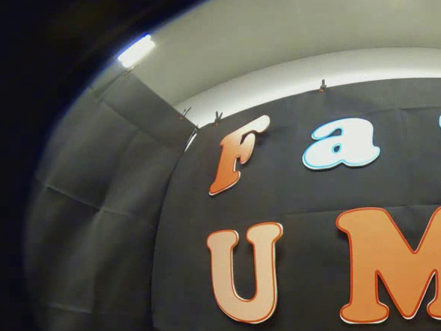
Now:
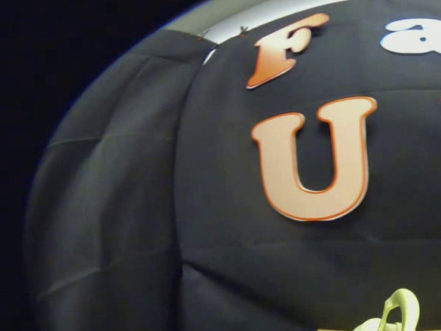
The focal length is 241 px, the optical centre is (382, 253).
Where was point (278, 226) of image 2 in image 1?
[222, 320]
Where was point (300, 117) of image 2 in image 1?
[236, 235]
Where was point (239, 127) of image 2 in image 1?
[201, 230]
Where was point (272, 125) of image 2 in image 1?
[219, 238]
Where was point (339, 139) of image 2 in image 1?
[258, 260]
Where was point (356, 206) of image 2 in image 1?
[270, 316]
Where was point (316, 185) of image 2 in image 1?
[245, 294]
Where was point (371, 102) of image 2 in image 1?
[279, 228]
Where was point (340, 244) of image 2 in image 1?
out of view
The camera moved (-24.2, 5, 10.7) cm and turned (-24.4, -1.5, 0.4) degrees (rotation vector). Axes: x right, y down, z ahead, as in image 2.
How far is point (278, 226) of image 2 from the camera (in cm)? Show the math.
Same point in image 1: (222, 320)
Lens distortion: too large to triangulate
Estimated depth ≈ 59.9 cm
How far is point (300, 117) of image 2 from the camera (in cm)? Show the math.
Same point in image 1: (236, 235)
Lens distortion: too large to triangulate
Estimated depth ≈ 48.8 cm
